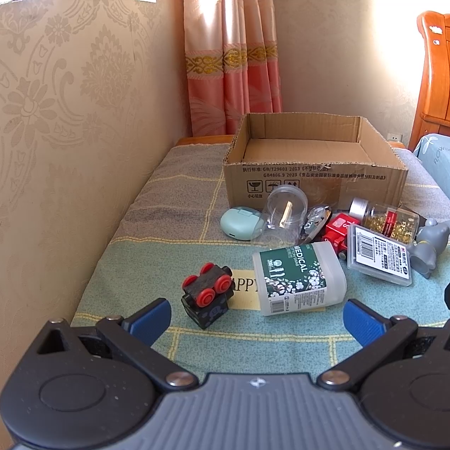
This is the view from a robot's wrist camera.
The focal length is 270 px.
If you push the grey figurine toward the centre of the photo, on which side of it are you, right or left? right
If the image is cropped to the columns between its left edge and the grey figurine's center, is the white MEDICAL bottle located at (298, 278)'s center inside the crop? yes
